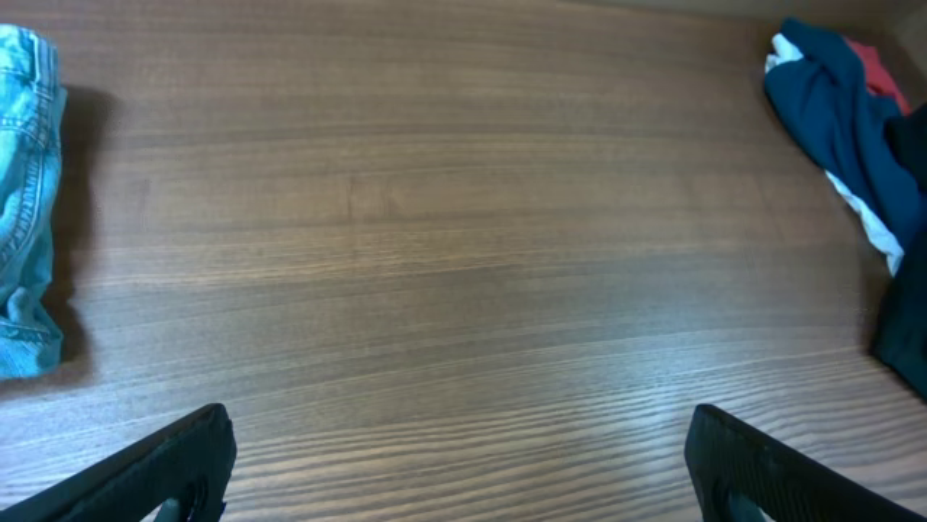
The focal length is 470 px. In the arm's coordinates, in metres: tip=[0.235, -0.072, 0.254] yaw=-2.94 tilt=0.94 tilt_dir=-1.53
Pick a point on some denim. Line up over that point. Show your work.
Denim: pixel (34, 94)
Going straight down, the gripper lands at: (376, 478)
Offset right in the picture ≈ -0.272 m
Offset up in the picture ≈ 0.244 m
Picture right, in the arm's axes = (cos(yaw), sin(yaw)) = (cos(-2.94), sin(-2.94)) = (-0.980, -0.200)
Picture up, in the arm's axes = (-sin(yaw), cos(yaw)) = (0.200, -0.980)
Move = offset right × picture right + offset up × picture up = -0.272 × (-0.980, -0.200) + 0.244 × (0.200, -0.980) = (0.315, -0.185) m
New position = tip + move = (0.235, -0.072) + (0.315, -0.185) = (0.550, -0.257) m
Length of the move = √(0.315² + (-0.185)²) = 0.365 m
Already lined up (within 0.02 m)? 0.365 ≥ 0.02, so no
